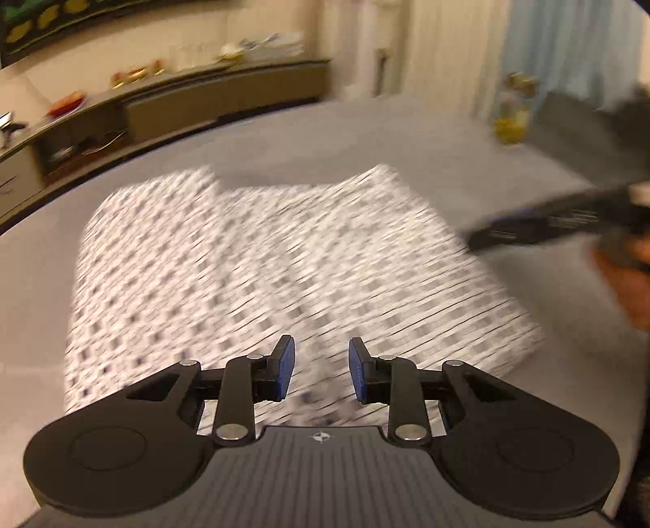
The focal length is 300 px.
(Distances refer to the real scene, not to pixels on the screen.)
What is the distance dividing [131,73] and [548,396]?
183.4 centimetres

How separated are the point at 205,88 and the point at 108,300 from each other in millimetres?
1356

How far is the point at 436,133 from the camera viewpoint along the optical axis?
49.4 cm

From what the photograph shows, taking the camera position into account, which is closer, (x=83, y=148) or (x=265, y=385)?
(x=265, y=385)

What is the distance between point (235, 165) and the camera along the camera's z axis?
0.363 meters

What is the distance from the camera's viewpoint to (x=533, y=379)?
0.576ft

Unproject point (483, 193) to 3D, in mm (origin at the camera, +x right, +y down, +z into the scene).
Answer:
(213, -105, 347)

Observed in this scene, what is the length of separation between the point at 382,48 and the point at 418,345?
201.4cm

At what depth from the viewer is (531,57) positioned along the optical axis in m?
1.056

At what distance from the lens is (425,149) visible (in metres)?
0.430

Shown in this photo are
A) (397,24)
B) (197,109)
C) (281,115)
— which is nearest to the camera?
(281,115)

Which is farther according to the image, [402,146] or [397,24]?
[397,24]

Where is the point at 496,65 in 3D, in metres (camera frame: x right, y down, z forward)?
(1.012, -1.187, 1.216)

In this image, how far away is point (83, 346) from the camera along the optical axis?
0.574ft

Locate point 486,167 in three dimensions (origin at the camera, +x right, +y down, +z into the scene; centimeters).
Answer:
(26.3, -16.6, 40.8)

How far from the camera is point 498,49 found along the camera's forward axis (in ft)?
3.739

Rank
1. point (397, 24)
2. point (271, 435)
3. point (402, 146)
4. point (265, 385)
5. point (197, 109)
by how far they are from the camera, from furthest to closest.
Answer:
point (397, 24), point (197, 109), point (402, 146), point (265, 385), point (271, 435)

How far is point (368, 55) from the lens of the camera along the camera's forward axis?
149.8cm

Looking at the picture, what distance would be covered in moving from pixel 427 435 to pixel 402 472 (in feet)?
0.043

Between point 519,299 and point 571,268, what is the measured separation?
119 millimetres

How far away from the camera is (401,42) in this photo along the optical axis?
1474 millimetres

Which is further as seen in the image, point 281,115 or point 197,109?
point 197,109
